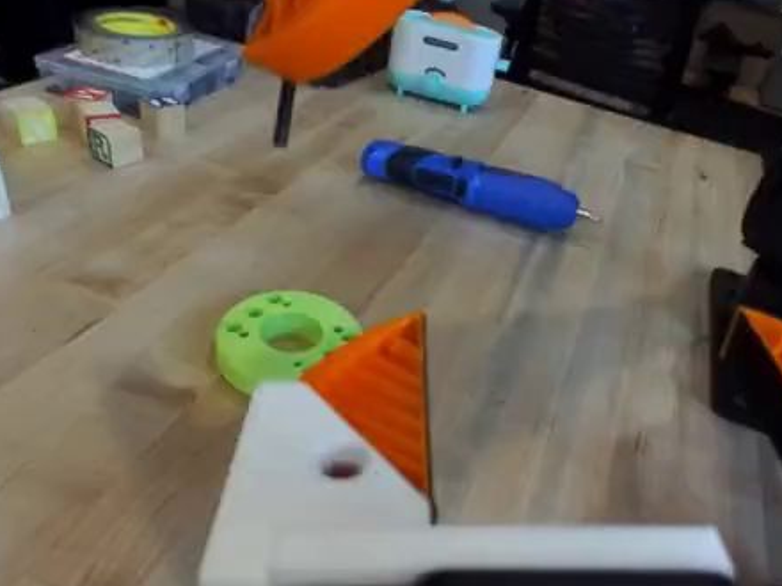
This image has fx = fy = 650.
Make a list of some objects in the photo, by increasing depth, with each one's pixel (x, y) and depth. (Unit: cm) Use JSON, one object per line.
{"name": "lime green plastic ring", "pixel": [265, 336], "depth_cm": 40.2}
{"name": "wooden alphabet block", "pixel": [114, 142], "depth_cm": 54.0}
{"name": "wooden alphabet block", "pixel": [29, 119], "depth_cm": 55.0}
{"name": "wooden alphabet block", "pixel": [86, 112], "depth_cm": 56.3}
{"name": "blue electric screwdriver", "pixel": [532, 203], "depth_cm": 57.1}
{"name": "wooden alphabet block", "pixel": [164, 119], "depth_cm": 60.4}
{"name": "tape roll", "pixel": [132, 38], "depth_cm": 64.3}
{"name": "clear plastic case", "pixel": [214, 64], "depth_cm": 71.2}
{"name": "white toy toaster", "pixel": [446, 57], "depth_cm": 77.9}

